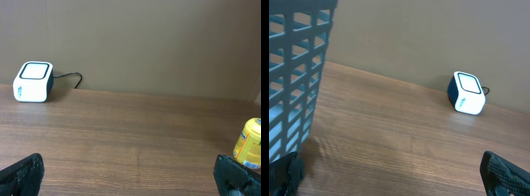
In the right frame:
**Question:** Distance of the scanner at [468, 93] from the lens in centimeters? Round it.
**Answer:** About 54 cm.

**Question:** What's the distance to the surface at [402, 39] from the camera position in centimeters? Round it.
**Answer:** Close to 58 cm.

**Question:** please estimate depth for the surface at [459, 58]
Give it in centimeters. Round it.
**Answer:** Roughly 61 cm.

